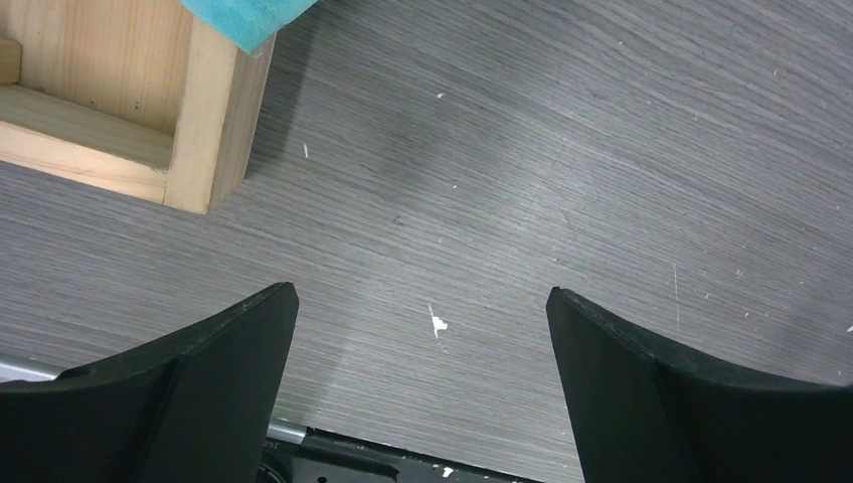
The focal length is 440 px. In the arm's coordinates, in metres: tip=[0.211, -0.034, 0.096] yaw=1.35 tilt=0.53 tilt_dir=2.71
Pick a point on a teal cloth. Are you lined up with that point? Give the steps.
Teal cloth: pixel (246, 20)
Where the gripper would land: (402, 223)
Gap right in the image ~ -0.051 m
Gap up in the image ~ 0.088 m
Image right, in the arm's axes = (cos(yaw), sin(yaw)) = (cos(1.35), sin(1.35)) = (0.219, 0.976)
Image up, in the arm's axes = (-sin(yaw), cos(yaw)) = (-0.976, 0.219)
Move = gap right * image right + gap up * image up = -0.051 * (0.219, 0.976) + 0.088 * (-0.976, 0.219) = (-0.097, -0.031) m
New position = tip + move = (0.211, -0.034) + (-0.097, -0.031) = (0.114, -0.065) m
Length of the move = sqrt((-0.097)**2 + (-0.031)**2) = 0.102 m
Lined up (within 0.02 m)? 0.102 >= 0.02, so no
